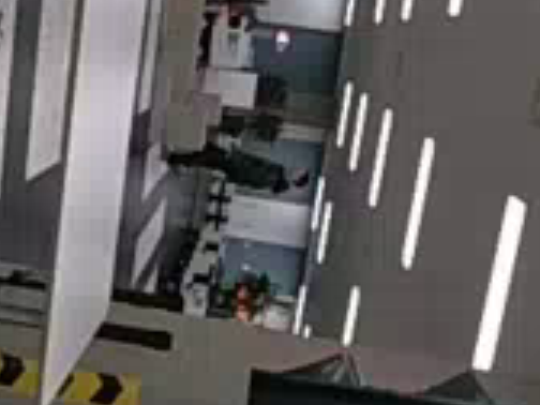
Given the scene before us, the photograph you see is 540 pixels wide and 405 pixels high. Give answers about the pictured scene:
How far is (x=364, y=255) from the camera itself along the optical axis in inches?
321.56

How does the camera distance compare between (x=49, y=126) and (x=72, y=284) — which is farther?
(x=49, y=126)

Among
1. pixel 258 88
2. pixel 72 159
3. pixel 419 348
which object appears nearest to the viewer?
pixel 72 159

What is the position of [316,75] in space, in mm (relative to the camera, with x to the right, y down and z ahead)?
(675, -1917, 10532)

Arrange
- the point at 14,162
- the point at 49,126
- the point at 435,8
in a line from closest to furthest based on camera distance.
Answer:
the point at 14,162, the point at 49,126, the point at 435,8

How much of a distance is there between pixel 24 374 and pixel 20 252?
0.92 m

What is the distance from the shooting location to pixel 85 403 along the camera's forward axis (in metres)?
2.62

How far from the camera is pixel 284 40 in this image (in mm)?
10338

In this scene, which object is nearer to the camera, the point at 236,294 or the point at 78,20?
the point at 78,20

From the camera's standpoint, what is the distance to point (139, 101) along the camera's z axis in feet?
19.34

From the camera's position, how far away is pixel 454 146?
5814 mm

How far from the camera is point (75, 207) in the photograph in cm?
140.3

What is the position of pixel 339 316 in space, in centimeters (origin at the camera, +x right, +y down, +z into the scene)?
(83.6, 142.8, 918.1)

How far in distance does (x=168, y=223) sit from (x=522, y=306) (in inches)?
213.91

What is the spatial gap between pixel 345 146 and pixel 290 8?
7.214 ft

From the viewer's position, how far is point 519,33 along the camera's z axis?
4748 mm

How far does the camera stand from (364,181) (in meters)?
8.85

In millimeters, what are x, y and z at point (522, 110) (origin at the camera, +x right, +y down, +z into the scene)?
(1564, -586, 4567)

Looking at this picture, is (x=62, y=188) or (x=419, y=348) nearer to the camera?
(x=62, y=188)

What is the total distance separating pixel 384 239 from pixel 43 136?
15.505 feet

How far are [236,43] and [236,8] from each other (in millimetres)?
535

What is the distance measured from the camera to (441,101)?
629.3 centimetres

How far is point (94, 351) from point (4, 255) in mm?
700
